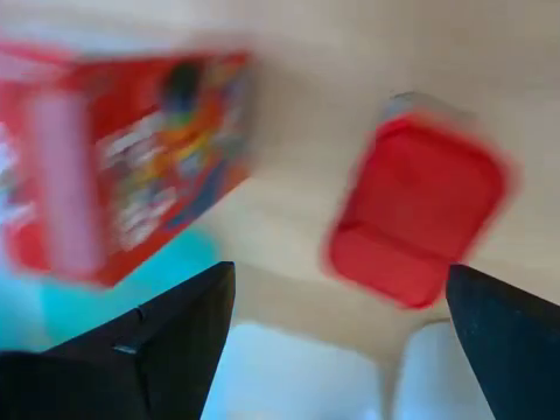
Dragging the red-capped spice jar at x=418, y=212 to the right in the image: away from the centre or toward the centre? away from the centre
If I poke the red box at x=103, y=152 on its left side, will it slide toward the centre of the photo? yes
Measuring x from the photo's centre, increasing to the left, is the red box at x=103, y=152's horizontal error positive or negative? positive
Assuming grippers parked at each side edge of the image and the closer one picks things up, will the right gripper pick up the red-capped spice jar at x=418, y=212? yes
